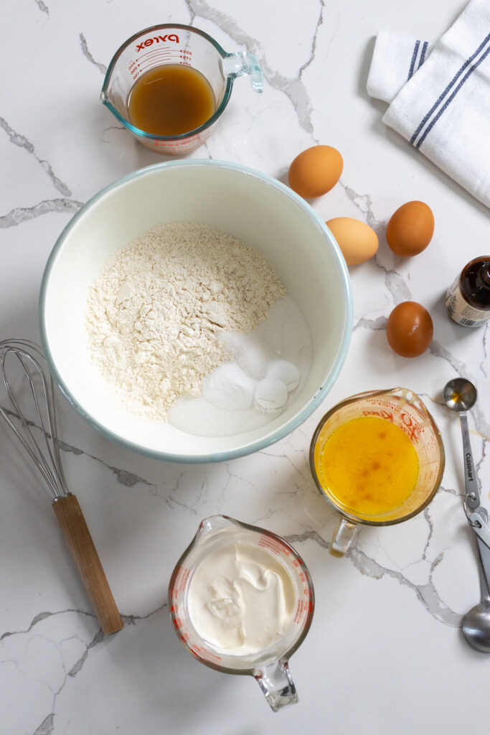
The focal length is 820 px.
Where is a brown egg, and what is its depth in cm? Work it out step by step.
Pixel: (409, 329)
Opposite edges: (408, 357), (410, 301)
Apparent size = √((410 − 408)² + (357 − 301)²) = 56 px
Physical size ≈ 5.0 cm
Distance from the camera = focal length × physical size / apparent size = 820 × 5.0 / 56 = 73.2 cm
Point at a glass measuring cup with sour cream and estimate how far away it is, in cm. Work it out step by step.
Pixel: (242, 604)
Opposite edges: (209, 518), (283, 705)
Apparent size = √((283 − 209)² + (705 − 518)²) = 201 px
Physical size ≈ 16.9 cm
Distance from the camera = focal length × physical size / apparent size = 820 × 16.9 / 201 = 68.9 cm
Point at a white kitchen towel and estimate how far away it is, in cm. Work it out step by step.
Pixel: (394, 64)
Opposite edges: (370, 96), (414, 39)
Apparent size = √((414 − 370)² + (96 − 39)²) = 72 px
Physical size ≈ 6.8 cm
Distance from the camera = focal length × physical size / apparent size = 820 × 6.8 / 72 = 77.4 cm
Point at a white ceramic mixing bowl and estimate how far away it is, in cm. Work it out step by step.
Pixel: (236, 217)
Opposite edges: (41, 336), (337, 246)
Apparent size = √((337 − 41)² + (336 − 246)²) = 309 px
Physical size ≈ 25.7 cm
Distance from the camera = focal length × physical size / apparent size = 820 × 25.7 / 309 = 68.2 cm
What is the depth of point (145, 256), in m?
0.72
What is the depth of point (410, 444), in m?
0.72
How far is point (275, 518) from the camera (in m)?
0.74
